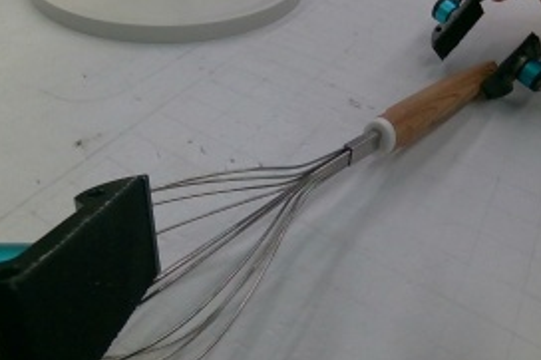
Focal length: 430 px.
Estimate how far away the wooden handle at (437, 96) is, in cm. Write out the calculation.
Real size: about 2.0 cm
Endpoints: (431, 86), (450, 115)
Size in pixels = sqrt((450 - 431)^2 + (115 - 86)^2) = 35 px
Depth = focal length * real size / size in pixels = 430 * 2.0 / 35 = 24.6 cm
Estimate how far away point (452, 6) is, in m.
0.276
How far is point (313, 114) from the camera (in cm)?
24.6
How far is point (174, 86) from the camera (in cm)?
25.1
